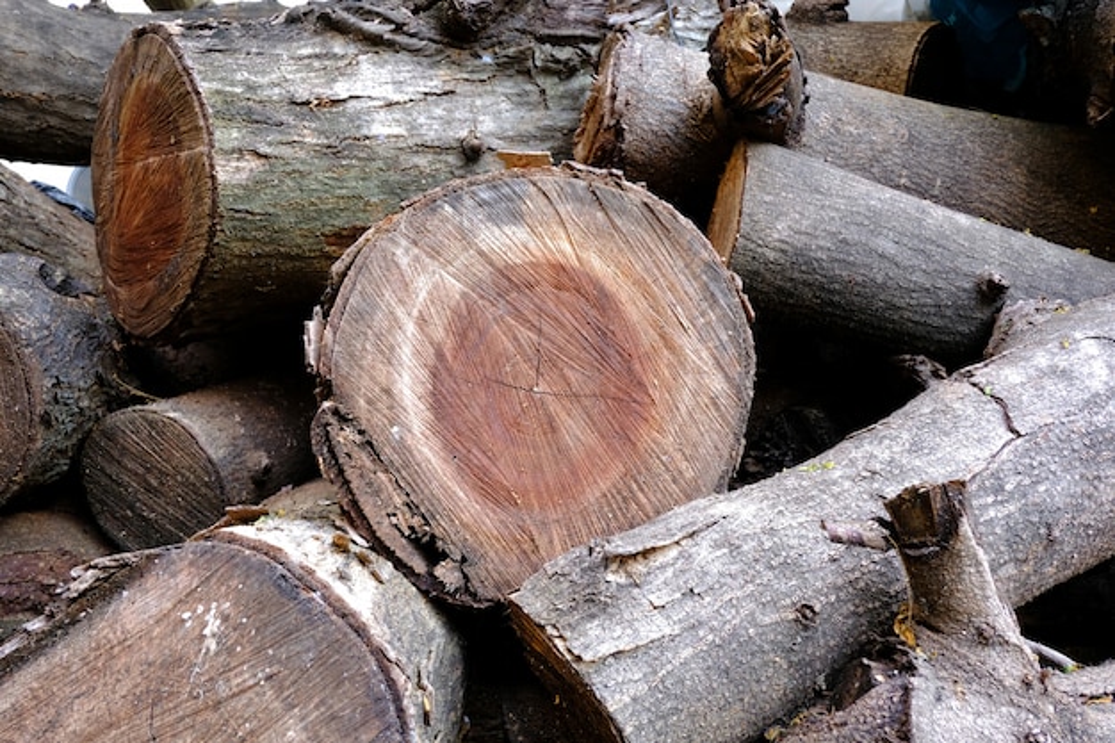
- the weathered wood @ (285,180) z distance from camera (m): 1.221
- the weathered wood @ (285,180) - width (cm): 21.8
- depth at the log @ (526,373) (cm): 108.9
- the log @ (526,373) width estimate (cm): 30.0
